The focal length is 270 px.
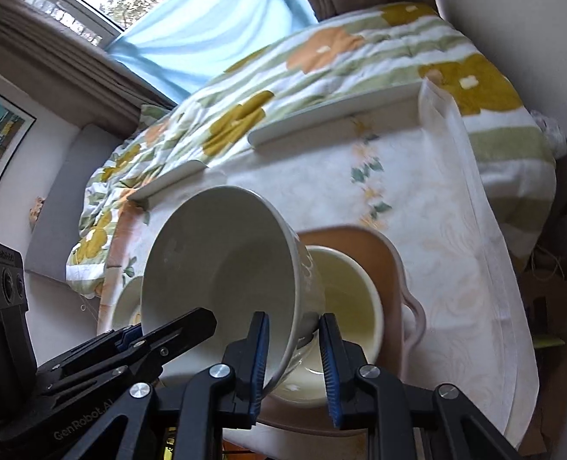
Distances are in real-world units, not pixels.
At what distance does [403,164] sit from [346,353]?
224 mm

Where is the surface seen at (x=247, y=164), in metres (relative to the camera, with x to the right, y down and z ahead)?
(-0.053, -0.098, 0.380)

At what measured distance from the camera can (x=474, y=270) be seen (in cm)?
17.1

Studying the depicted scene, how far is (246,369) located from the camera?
77 mm

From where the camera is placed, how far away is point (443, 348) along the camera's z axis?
161 millimetres

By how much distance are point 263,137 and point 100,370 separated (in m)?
0.34

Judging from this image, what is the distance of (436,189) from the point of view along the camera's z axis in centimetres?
21.9

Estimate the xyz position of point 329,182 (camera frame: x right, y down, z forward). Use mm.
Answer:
(51, -54, 291)

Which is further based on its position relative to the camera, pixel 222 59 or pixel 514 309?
pixel 222 59

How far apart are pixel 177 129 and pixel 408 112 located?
3.494ft

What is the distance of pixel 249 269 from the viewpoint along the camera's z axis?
16.2cm

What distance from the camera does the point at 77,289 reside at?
94.5cm

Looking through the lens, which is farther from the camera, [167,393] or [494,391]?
[494,391]

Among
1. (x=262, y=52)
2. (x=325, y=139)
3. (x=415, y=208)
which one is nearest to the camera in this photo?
(x=415, y=208)

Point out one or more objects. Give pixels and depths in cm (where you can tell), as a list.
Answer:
- smaller cream bowl (347,305)
- flowered quilt (334,56): 72.5 cm
- pink-brown handled plate (381,253): 16.8 cm

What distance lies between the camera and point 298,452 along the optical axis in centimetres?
17.5

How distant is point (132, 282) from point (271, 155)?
28.5 centimetres

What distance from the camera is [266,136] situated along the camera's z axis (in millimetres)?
358
